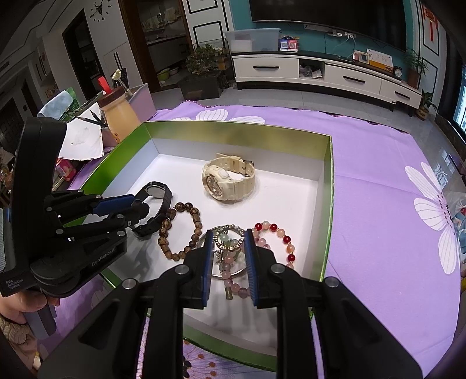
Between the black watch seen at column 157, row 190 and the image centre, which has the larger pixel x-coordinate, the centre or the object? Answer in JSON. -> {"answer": "the centre"}
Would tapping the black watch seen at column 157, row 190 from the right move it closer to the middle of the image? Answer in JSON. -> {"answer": "no"}
